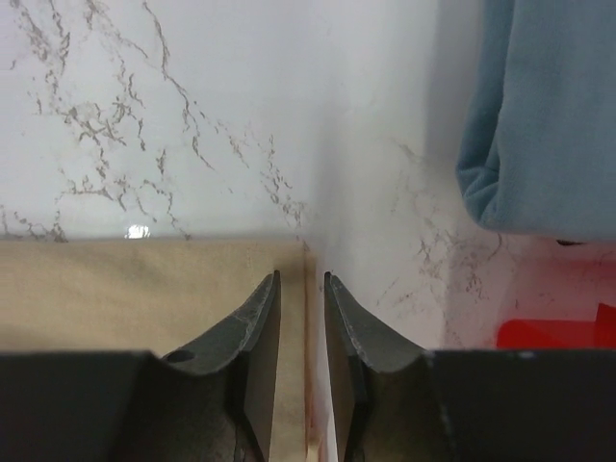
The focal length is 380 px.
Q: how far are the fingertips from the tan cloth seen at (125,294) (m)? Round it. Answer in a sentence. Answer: The tan cloth seen at (125,294) is 0.08 m away.
